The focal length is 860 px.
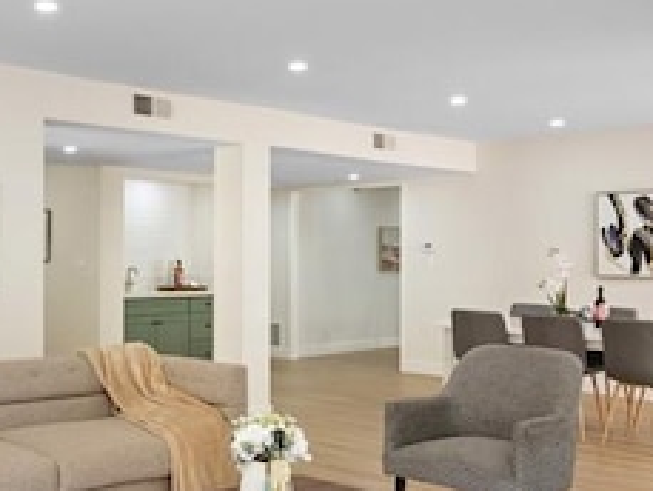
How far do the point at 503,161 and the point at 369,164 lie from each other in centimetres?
160

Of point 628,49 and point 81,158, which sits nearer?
point 628,49

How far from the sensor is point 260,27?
4.40 meters

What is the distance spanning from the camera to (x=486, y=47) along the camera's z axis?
5.06m

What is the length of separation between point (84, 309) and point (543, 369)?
18.4 feet

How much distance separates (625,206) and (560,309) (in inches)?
81.6

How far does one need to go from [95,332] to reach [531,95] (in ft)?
15.1

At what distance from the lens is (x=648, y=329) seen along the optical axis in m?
6.06

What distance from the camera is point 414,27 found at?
4577 millimetres

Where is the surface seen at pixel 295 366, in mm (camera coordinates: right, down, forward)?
(-408, 1385, 9866)

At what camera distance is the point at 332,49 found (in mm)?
4961

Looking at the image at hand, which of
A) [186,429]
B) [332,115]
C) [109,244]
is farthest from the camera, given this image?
[109,244]

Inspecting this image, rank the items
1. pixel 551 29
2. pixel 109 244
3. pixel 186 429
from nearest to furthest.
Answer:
pixel 186 429 → pixel 551 29 → pixel 109 244

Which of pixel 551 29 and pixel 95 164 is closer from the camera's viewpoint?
pixel 551 29

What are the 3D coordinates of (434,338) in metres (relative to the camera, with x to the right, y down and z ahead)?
(1.08, 1.01, 9.65)

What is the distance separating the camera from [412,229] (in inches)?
389

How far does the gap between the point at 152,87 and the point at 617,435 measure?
4.18 metres

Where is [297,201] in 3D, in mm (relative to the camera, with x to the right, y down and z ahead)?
(-422, -545, 10952)

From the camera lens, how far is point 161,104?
5864 mm

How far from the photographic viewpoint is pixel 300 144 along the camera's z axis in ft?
23.2

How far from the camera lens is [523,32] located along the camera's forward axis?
4796mm

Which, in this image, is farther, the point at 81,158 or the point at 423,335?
the point at 423,335

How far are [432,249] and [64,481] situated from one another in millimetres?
6798
